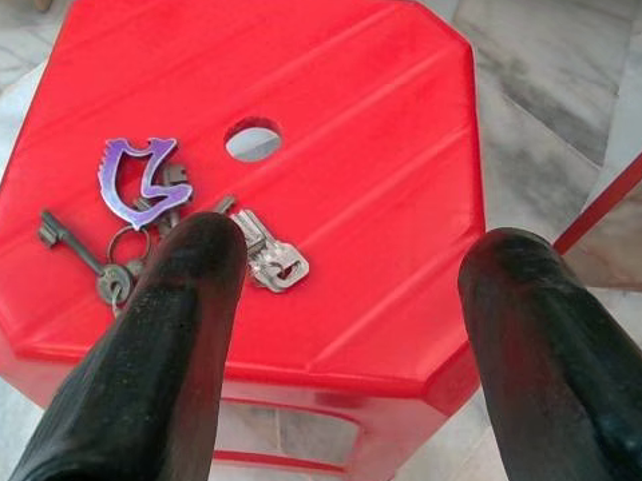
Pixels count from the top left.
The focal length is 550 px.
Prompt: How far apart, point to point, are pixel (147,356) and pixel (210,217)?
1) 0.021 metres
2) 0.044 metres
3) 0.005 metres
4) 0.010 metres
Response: 2) 0.044 metres

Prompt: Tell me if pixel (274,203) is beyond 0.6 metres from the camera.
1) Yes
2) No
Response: 2) No

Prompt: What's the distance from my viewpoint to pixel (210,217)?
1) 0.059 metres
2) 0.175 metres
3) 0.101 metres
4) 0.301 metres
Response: 3) 0.101 metres

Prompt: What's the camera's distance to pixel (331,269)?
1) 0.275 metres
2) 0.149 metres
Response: 1) 0.275 metres

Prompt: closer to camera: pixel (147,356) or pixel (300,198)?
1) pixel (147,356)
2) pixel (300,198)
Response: 1) pixel (147,356)

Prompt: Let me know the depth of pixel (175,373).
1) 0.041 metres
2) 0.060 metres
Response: 2) 0.060 metres

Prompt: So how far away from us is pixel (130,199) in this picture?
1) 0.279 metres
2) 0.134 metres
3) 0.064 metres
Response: 1) 0.279 metres

